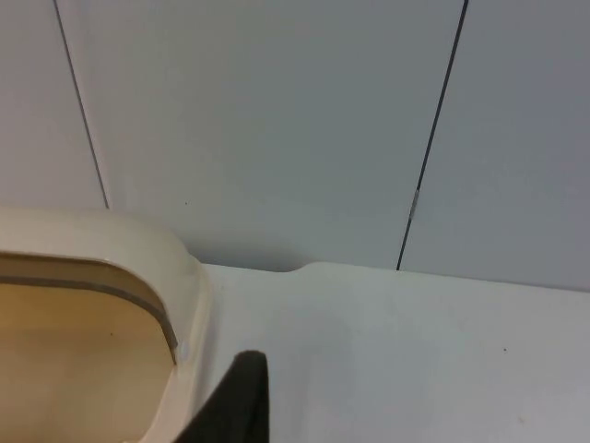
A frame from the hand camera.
Question: How far is it from the box located at x=185, y=295 over to the spot at pixel x=178, y=125 in inches? Just the number.
Answer: 9.2

Question: depth check: the spot at pixel x=550, y=281 beyond the box located at x=185, y=295?
Answer: yes

Question: The spot at pixel x=76, y=220 is it farther from camera than the spot at pixel x=281, y=191?
Answer: no

Question: Distance of the spot at pixel x=385, y=162 from the lens in inches? Just the number.
Answer: 25.2

Question: How far back from the lens is the spot at pixel x=155, y=157 in inches? Just the number.
Answer: 26.9

Question: From where this photo was taken, how far away is the spot at pixel x=250, y=206 in inches? Just the number.
Answer: 28.4

